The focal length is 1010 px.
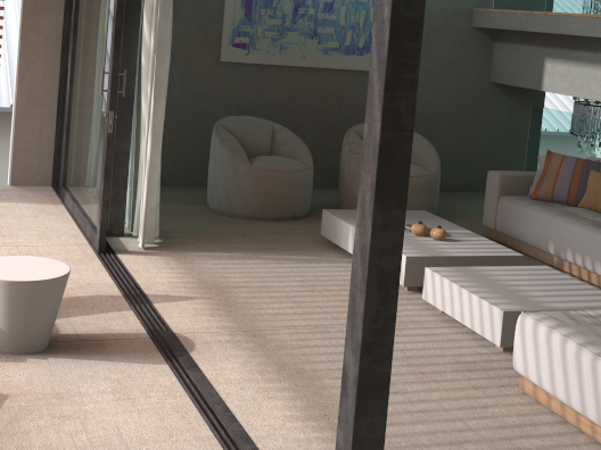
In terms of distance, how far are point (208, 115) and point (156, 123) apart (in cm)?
257

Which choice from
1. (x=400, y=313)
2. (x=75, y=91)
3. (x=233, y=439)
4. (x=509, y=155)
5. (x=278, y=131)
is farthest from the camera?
(x=509, y=155)

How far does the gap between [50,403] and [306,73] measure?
5955 mm

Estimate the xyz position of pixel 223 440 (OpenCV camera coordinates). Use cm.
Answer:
(-32, 87, 431)

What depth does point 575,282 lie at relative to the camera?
6337 mm

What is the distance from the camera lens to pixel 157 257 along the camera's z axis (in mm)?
7045

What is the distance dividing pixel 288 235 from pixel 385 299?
470 centimetres

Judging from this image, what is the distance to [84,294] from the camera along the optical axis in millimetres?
6123

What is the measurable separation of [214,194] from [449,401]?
414 centimetres

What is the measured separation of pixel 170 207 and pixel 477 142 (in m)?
3.73

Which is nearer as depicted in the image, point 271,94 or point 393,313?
point 393,313

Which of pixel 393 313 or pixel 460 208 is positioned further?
pixel 460 208

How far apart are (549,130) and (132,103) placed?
5.04 meters

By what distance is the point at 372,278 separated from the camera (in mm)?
3337

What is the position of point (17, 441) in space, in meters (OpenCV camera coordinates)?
(-1.12, 0.85, 4.15)

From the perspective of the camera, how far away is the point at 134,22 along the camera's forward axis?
7.19 metres

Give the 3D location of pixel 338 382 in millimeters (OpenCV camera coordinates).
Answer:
(184, 751, 5031)

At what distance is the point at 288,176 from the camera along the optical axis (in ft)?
27.9

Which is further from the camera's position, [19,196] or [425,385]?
[19,196]

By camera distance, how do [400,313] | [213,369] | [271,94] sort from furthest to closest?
[271,94] → [400,313] → [213,369]

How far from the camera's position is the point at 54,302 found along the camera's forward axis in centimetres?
508

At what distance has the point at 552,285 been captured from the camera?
621cm

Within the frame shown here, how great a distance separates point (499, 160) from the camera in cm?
1094
